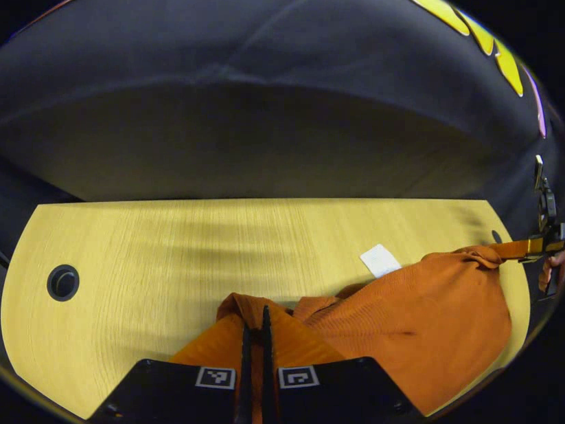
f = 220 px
The camera's distance to the white tag at column 380, row 260 comes out to 24.7cm.
The z-distance from the camera to point column 237, row 349 is 8.5cm.
Measured from the camera, the closer of point column 245, row 343 and point column 324, row 303 is point column 245, row 343.
Seen from the camera, of the rust-orange knit garment at column 427, row 324 and point column 416, row 220 the further one is point column 416, row 220.
Depth-wise, of point column 430, row 238 and point column 312, row 370, the nearer is point column 312, row 370.
The image puts point column 367, row 264 at a depth of 23.9cm.
